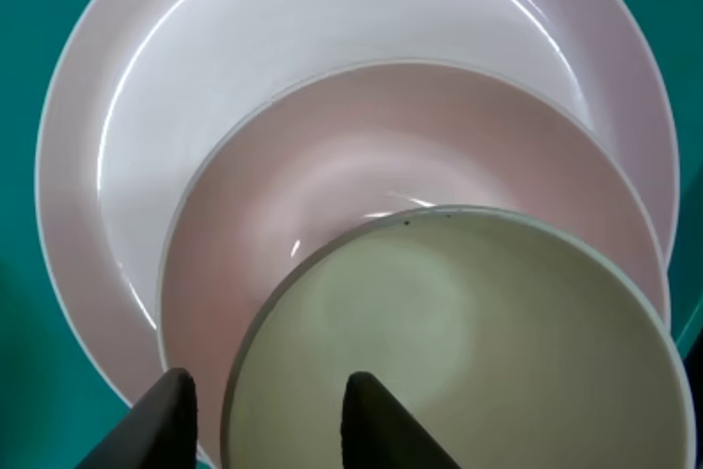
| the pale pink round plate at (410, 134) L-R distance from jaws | 4.2 cm to the right |
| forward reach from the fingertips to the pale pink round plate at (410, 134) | 9.1 cm |
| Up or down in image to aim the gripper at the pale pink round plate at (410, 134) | up |
